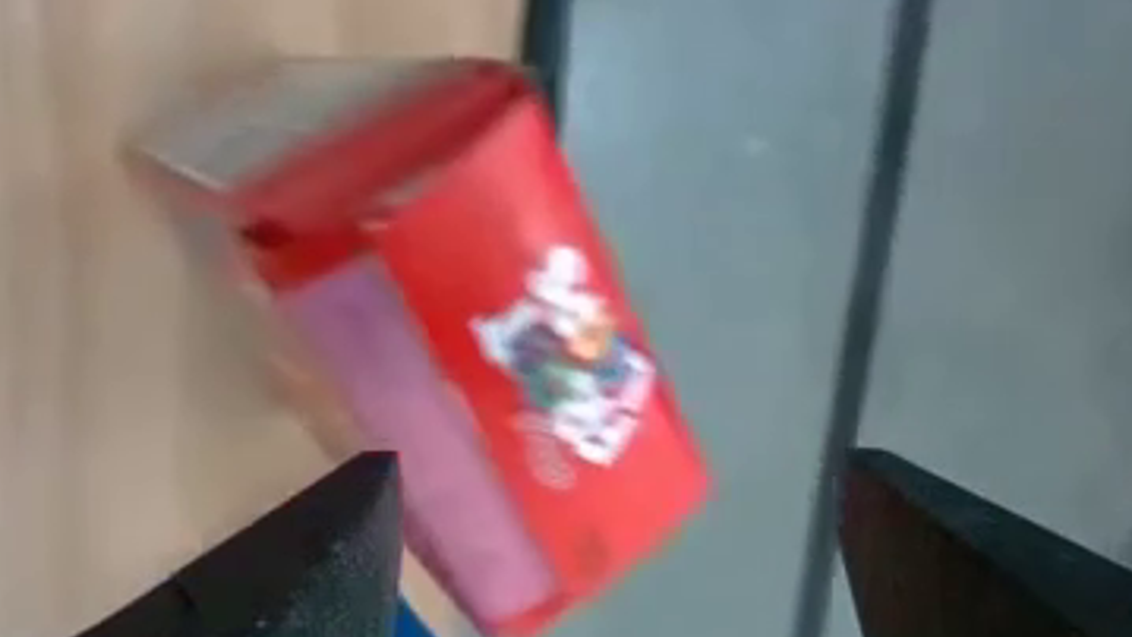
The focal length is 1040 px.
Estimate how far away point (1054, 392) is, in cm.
198.7
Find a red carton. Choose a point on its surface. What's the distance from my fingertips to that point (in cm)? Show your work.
Where the fingertips would meet: pixel (649, 507), depth ≈ 10.9 cm
Red carton: pixel (376, 168), depth ≈ 13.2 cm
Forward = object depth - fingertip depth = 13.2 - 10.9 = 2.3 cm
Right of the fingertips ≈ -3.3 cm
Down from the fingertips ≈ -3.9 cm
Straight-line distance = √(forward² + right² + down²) = √(2.3² + (-3.3)² + (-3.9)²) = 5.6 cm
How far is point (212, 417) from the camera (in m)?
0.241
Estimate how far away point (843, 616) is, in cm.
184.0
